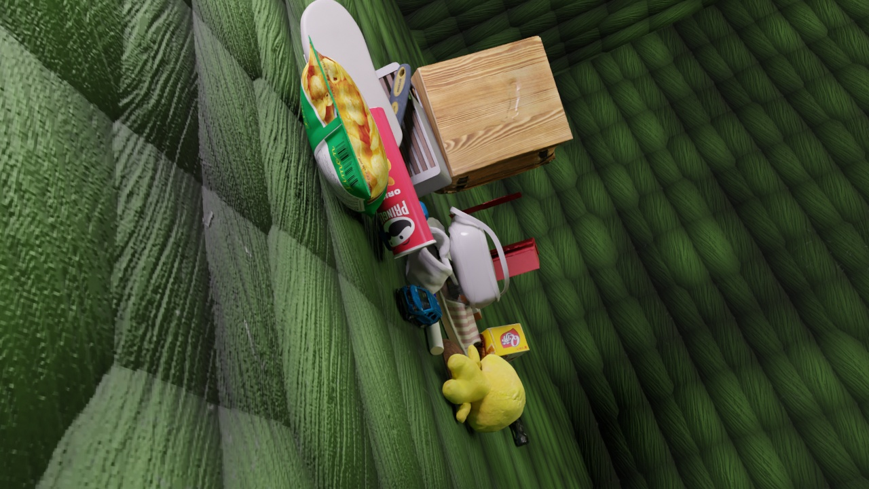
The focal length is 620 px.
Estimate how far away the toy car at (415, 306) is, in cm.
98.6
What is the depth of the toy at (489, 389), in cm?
105.1
